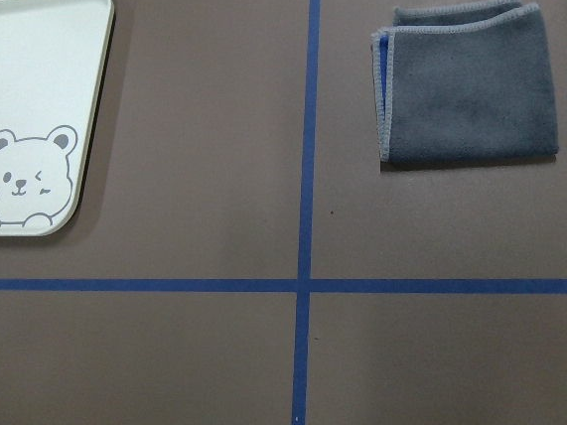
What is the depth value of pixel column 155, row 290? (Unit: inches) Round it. 15 inches.
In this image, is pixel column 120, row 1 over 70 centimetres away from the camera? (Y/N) N.
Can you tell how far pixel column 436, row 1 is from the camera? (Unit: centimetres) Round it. 38 centimetres.
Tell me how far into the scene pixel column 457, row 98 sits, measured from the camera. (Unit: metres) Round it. 0.35 metres.
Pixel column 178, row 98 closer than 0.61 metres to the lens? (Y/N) Y.
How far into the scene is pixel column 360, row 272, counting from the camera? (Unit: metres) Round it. 0.34 metres.
